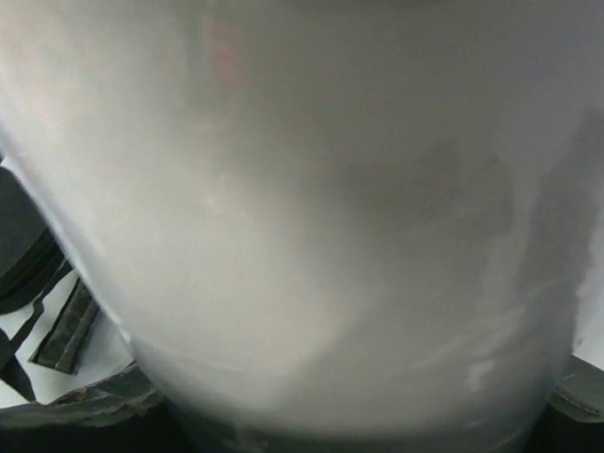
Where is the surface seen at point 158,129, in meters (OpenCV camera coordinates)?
(-0.012, -0.008, 0.044)

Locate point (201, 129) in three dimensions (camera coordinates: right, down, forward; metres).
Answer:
(-0.008, -0.008, 0.043)

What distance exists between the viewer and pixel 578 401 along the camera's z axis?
6.6cm

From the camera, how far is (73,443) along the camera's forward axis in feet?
0.128

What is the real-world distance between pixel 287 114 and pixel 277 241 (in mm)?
11

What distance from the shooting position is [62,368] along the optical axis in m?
0.349

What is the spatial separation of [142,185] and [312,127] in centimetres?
1.7

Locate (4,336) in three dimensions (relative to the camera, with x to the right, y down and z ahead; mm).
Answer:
(-202, 76, 361)

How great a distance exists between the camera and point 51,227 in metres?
0.398

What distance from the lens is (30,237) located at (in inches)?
15.31

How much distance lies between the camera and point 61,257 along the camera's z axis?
0.396 meters

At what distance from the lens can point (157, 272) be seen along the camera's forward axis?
0.052m

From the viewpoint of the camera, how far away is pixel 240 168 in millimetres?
44

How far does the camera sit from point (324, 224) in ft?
0.148

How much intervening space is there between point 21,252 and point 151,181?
15.10 inches
